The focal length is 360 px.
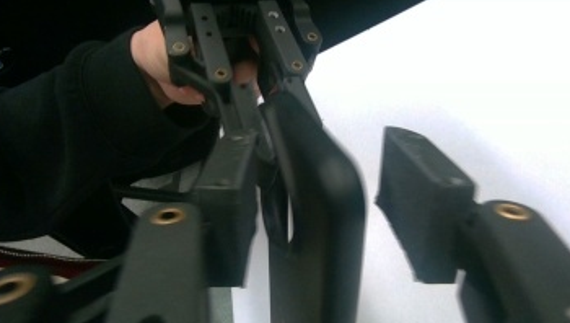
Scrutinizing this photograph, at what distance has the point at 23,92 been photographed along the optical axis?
307 mm

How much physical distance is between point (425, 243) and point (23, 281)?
79 mm

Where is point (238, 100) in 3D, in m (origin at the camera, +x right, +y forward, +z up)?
(-0.018, 0.142, 0.024)

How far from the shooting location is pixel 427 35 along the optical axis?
0.432m

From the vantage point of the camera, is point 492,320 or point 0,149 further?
point 0,149

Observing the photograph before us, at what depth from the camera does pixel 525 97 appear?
0.307m

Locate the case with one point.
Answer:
(316, 238)

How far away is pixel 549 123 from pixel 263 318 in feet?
0.911

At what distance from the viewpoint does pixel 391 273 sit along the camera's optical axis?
25.4cm

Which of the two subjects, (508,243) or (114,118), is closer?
(508,243)

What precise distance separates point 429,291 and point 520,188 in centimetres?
10.3

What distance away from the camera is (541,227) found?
0.219ft

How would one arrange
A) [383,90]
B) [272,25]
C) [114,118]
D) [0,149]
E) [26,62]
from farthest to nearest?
[26,62] → [383,90] → [0,149] → [114,118] → [272,25]

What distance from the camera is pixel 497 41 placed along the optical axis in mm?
371

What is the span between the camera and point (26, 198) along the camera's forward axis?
32.9 cm

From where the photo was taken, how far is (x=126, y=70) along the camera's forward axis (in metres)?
0.267

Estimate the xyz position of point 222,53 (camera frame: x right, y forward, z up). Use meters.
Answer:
(-0.027, 0.156, 0.047)

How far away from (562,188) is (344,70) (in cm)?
28.4
